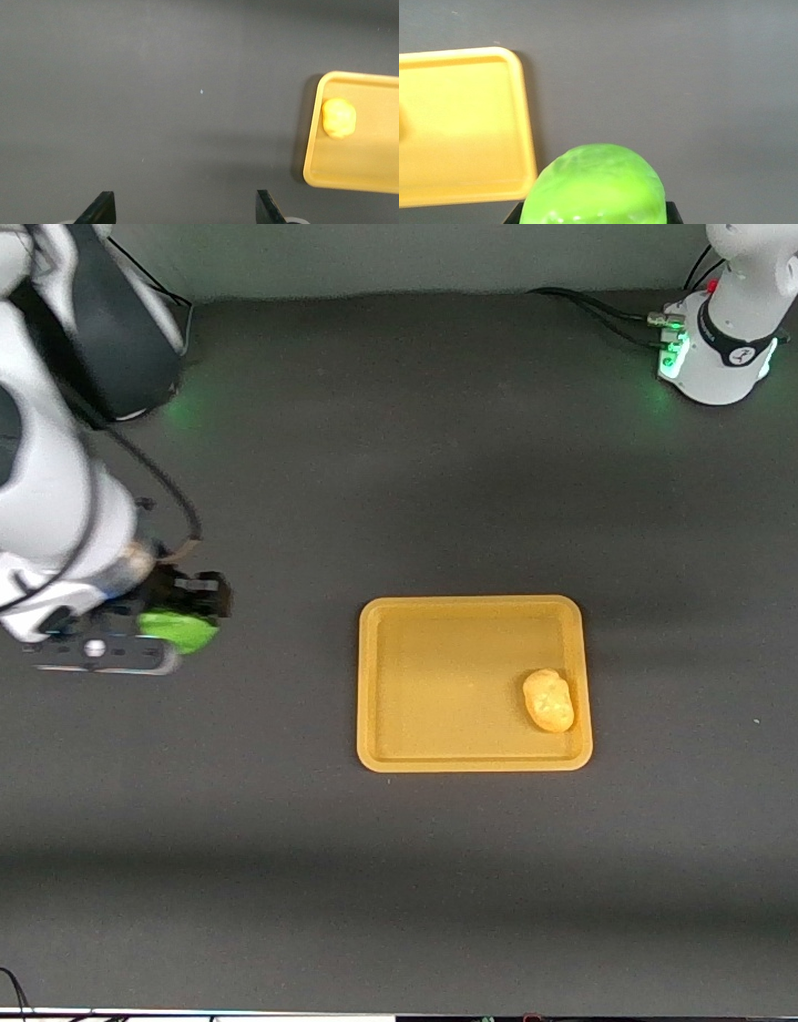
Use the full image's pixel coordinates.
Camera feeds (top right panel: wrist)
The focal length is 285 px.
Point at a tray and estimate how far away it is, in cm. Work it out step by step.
Position in the image: (523, 124)
Endpoints: (444, 50), (455, 203)
Size in the image = √((455 − 444)² + (203 − 50)²) = 153 px
True size ≈ 26.9 cm
Distance from the camera = focal length × true size / size in the image = 285 × 26.9 / 153 = 50.1 cm
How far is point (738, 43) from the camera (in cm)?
47.6
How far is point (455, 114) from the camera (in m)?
0.496
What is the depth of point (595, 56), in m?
0.478
